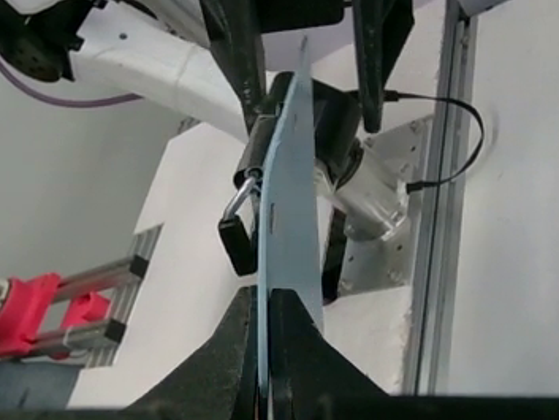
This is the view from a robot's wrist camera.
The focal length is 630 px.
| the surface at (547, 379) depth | 17.5 inches |
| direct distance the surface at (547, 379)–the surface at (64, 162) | 90.8 inches |
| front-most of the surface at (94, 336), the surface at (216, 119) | the surface at (216, 119) |
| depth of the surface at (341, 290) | 24.8 inches |
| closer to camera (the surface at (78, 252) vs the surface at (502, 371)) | the surface at (502, 371) |
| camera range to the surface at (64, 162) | 97.3 inches |
